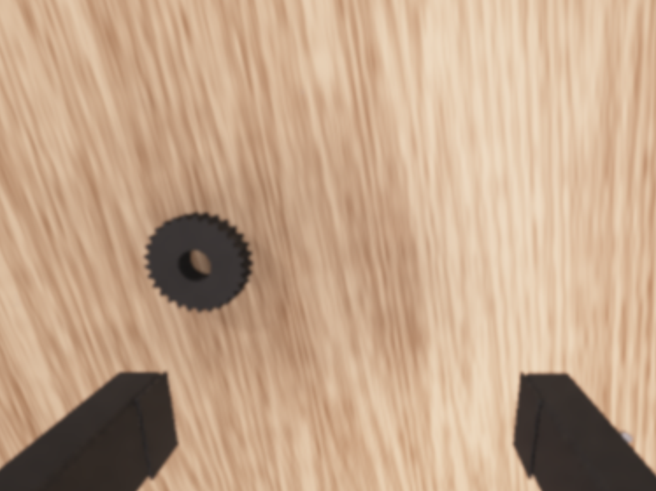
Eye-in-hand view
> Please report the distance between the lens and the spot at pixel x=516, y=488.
Approx. 20.3 cm.
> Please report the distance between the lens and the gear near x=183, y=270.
Approx. 19.0 cm.
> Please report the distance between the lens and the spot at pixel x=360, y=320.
Approx. 19.4 cm.
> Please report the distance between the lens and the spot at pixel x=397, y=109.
Approx. 17.3 cm.
